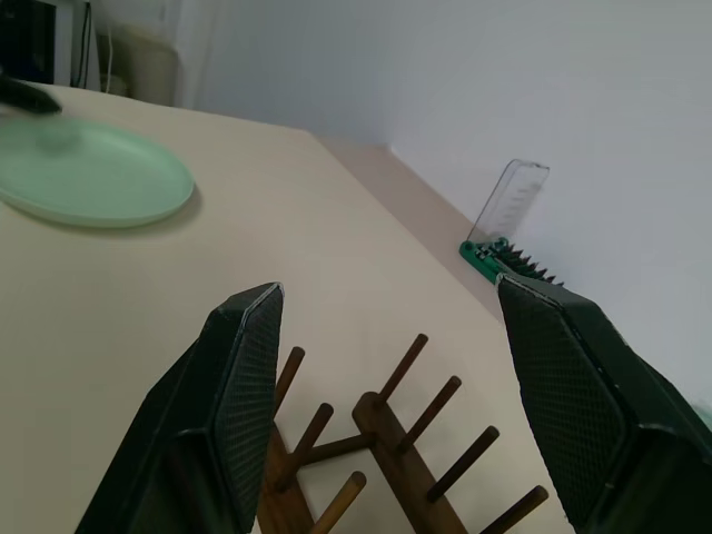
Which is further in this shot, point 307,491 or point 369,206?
point 369,206

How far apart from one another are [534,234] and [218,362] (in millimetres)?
726

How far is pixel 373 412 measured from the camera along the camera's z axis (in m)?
0.332

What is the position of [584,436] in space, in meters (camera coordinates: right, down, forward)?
(0.036, 0.026, 0.067)

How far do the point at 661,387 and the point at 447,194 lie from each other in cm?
79.3

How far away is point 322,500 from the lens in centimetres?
27.8

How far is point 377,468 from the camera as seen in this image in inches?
12.36

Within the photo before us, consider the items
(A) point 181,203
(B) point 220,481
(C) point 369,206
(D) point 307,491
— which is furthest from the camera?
(C) point 369,206

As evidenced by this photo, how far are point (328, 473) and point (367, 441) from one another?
0.037 m

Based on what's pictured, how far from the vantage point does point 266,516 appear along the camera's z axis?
24.7 cm

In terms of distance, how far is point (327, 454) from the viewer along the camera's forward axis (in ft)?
0.977

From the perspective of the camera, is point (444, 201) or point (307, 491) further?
point (444, 201)

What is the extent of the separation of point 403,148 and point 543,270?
1.286 feet

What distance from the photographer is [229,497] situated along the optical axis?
0.216 feet

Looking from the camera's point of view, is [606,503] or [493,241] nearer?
[606,503]

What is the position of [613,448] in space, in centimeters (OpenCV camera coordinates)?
(3.7, 2.5, 6.1)

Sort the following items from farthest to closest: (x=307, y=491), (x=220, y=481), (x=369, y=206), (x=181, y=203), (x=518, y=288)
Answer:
1. (x=369, y=206)
2. (x=181, y=203)
3. (x=307, y=491)
4. (x=518, y=288)
5. (x=220, y=481)

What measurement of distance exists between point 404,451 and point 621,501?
0.270 m

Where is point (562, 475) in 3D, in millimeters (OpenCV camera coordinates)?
(36, 36, 74)

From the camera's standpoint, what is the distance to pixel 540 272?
2.121 feet

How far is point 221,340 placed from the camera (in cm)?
7.2

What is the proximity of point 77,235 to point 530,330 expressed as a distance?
406mm

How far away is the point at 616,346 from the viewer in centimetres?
6.8
